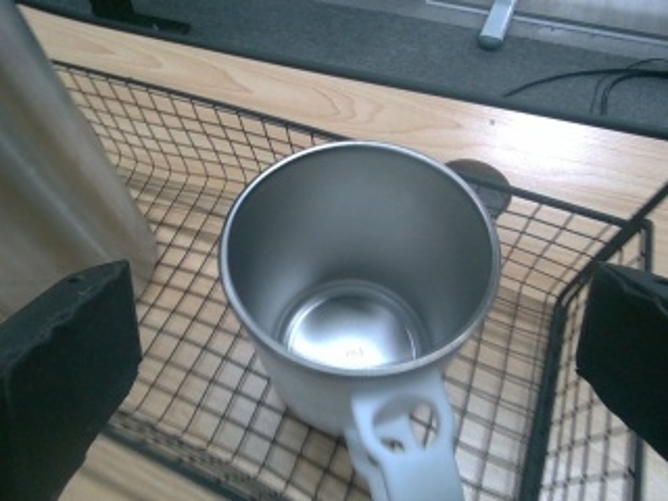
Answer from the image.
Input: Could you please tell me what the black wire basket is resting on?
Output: The basket is resting on a light wooden surface.
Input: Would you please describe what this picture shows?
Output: An empty metal-lined mug with a pale handle sits in a black wire basket on a light wooden surface, with dark gripper fingers visible at either side.
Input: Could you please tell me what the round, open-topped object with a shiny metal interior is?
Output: A stainless steel mug
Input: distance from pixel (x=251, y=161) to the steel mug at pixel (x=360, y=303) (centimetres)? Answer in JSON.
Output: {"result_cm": 13.0}
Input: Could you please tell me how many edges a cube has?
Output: Twelve edges
